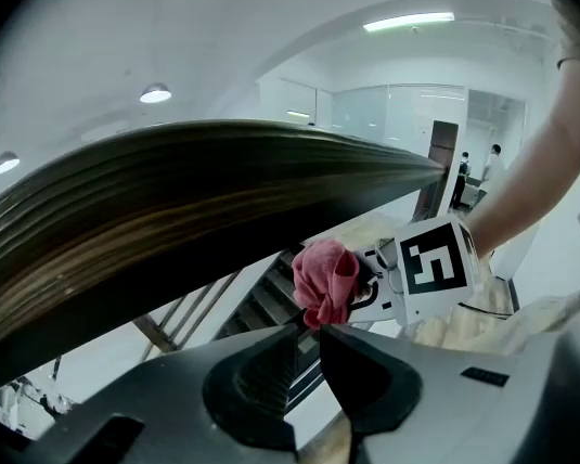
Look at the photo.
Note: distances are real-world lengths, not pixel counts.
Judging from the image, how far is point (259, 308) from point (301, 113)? Approx. 3.51 metres
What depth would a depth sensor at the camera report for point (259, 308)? Approx. 1.85 metres
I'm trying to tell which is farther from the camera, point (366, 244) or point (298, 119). Point (298, 119)
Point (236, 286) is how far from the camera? Approx. 1.94 metres
